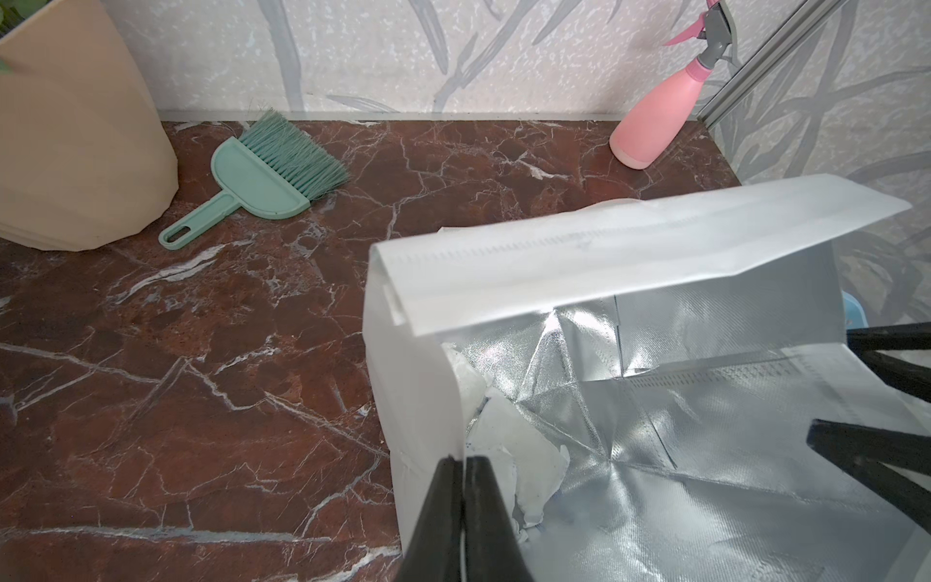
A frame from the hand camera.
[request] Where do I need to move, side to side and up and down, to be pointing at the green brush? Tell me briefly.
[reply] Move 22.4 cm to the left and 3.1 cm up.
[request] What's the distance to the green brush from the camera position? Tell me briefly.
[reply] Approximately 38.3 cm.
